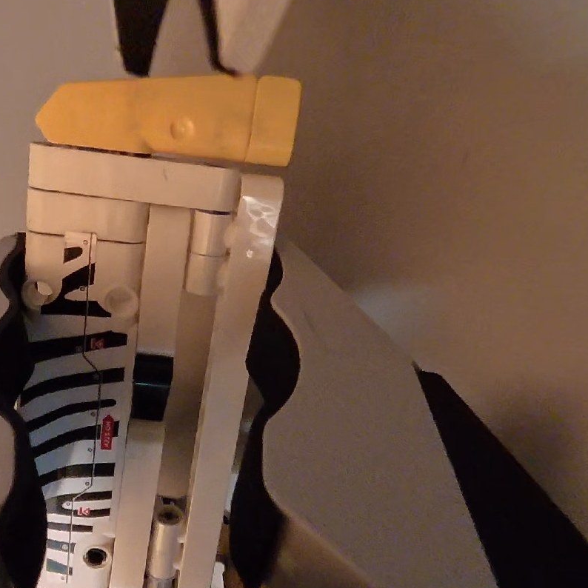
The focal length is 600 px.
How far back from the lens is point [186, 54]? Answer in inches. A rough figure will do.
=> approximately 8 inches
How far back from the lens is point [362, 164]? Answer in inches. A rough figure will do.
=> approximately 8 inches
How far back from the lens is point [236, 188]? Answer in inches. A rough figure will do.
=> approximately 4 inches
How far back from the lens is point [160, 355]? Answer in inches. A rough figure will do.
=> approximately 5 inches
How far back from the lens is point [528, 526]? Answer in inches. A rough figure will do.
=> approximately 3 inches
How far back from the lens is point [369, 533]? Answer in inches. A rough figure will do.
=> approximately 3 inches
